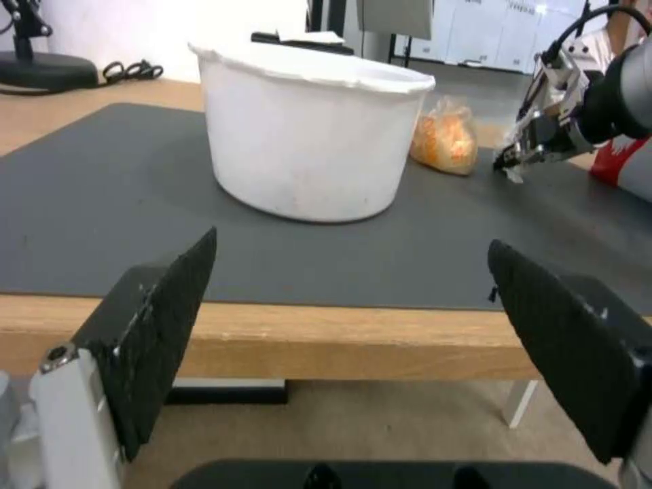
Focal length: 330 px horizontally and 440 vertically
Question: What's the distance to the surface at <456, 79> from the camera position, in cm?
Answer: 293.2

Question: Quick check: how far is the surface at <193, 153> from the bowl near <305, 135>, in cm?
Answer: 19.3

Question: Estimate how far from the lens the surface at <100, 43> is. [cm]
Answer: 70.5

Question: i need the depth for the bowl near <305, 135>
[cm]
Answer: 25.0

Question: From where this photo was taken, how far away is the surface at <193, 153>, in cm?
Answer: 38.1

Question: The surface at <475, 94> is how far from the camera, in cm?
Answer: 299.7

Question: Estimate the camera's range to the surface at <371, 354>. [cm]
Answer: 20.0

